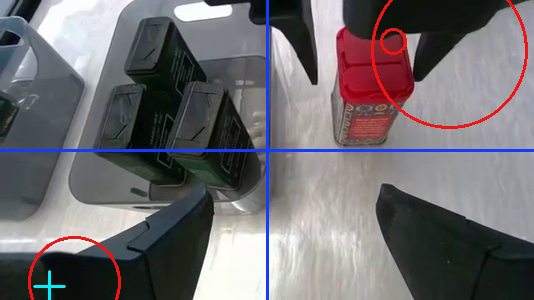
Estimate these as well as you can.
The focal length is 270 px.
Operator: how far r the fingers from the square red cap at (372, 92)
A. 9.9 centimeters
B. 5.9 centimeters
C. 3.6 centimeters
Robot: A
